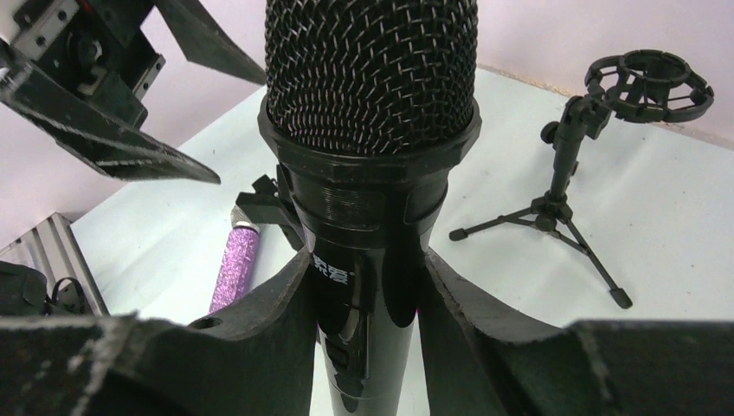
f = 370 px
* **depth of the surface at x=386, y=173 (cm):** 7
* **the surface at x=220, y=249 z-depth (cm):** 55
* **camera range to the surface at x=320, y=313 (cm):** 12
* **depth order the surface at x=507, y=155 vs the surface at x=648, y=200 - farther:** surface at x=507, y=155
